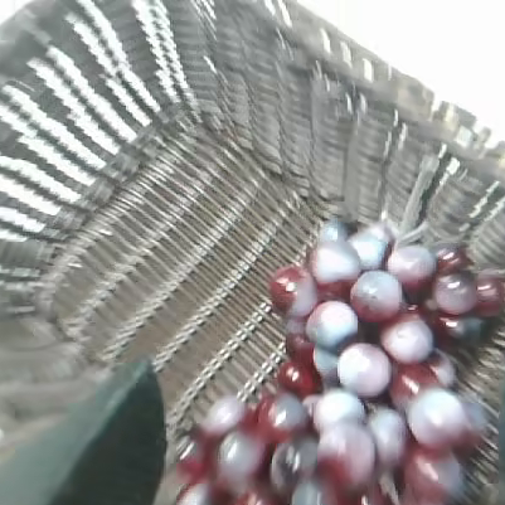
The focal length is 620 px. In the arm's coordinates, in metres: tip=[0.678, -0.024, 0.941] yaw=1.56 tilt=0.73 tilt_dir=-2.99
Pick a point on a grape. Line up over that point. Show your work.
Grape: pixel (350, 403)
Going straight down, the gripper lands at: (370, 431)
Gap right in the picture ≈ -0.007 m
Gap up in the picture ≈ 0.010 m
Picture right, in the arm's axes = (cos(yaw), sin(yaw)) = (cos(1.56), sin(1.56)) = (0.011, 1.000)
Picture up, in the arm's axes = (-sin(yaw), cos(yaw)) = (-1.000, 0.011)
Move = gap right × picture right + gap up × picture up = -0.007 × (0.011, 1.000) + 0.010 × (-1.000, 0.011) = (-0.010, -0.007) m
Goal = tip + move = (0.678, -0.024) + (-0.010, -0.007) = (0.668, -0.031) m
Distance to move = √((-0.010)² + (-0.007)²) = 0.012 m
Lined up to begin with (within 0.02 m)? 0.012 < 0.02, so yes
